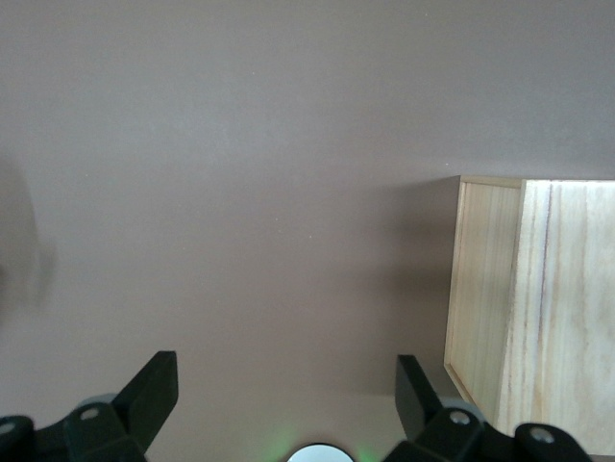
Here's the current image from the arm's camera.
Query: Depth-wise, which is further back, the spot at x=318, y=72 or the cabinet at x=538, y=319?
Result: spot at x=318, y=72
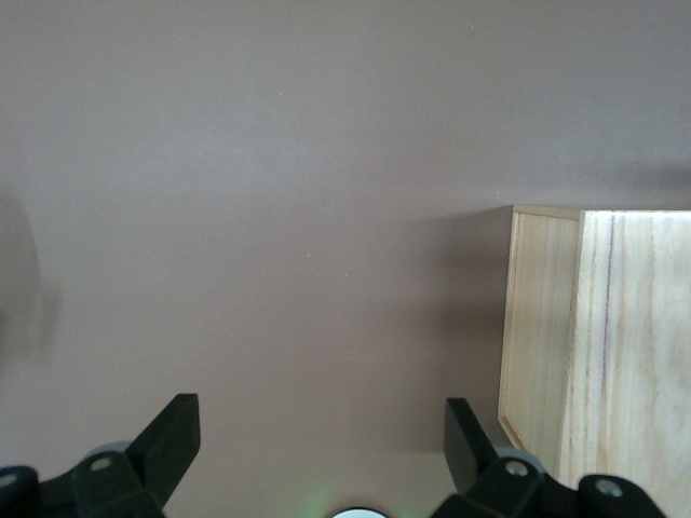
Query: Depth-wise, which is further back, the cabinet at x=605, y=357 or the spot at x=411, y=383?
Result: spot at x=411, y=383
